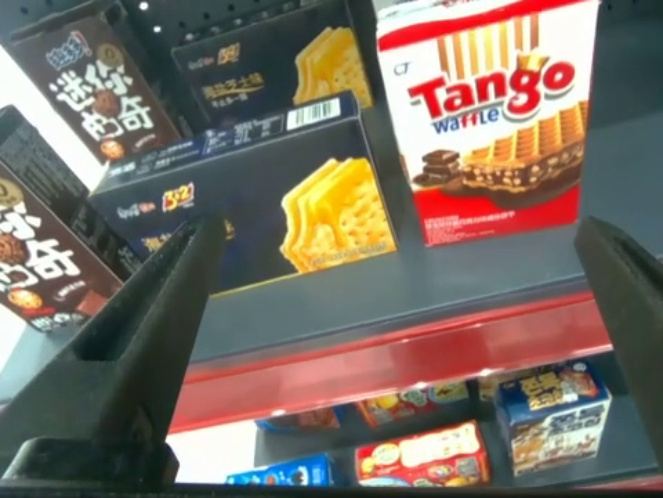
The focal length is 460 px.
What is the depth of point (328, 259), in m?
0.31
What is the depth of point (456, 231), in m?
0.30
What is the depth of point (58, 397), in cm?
7.2
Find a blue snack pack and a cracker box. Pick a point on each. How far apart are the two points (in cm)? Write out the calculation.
Blue snack pack: at (307, 471), depth ≈ 54.8 cm
Cracker box: at (485, 60), depth ≈ 21.3 cm
Difference in the image plane ≈ 36.8 cm
Depth difference = 54.8 - 21.3 = 33.5 cm
Straight-line distance = √(difference in the image plane² + depth difference²) = √(36.8² + 33.5²) = 49.8 cm
